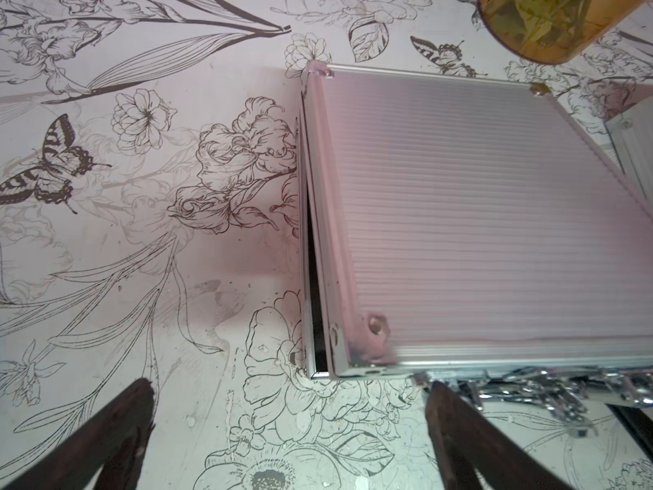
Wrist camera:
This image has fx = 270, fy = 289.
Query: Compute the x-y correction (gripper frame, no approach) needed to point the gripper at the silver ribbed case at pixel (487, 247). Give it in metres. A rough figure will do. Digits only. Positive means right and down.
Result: +0.10, -0.02
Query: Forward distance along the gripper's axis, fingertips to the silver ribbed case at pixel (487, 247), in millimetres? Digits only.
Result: 62
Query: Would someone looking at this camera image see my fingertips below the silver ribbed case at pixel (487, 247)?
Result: yes
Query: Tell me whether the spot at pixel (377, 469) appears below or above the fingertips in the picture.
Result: below
